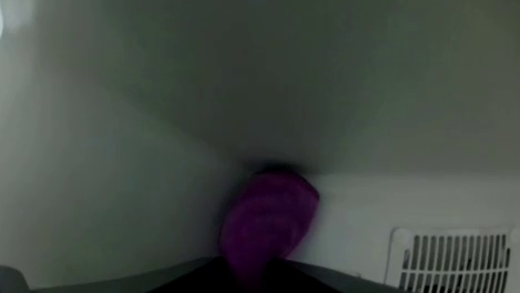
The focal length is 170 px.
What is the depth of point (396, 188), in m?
0.092
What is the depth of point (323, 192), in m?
0.119
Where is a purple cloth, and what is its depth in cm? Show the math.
Location: (268, 213)
Edge pixels: (230, 265), (302, 178)
Span in the image = sqrt((302 - 230)**2 + (265 - 178)**2) = 113 px
Actual span ~ 7.8 cm
Depth = focal length * actual span / span in the image = 170 * 7.8 / 113 = 11.7 cm
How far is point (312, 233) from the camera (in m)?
0.117
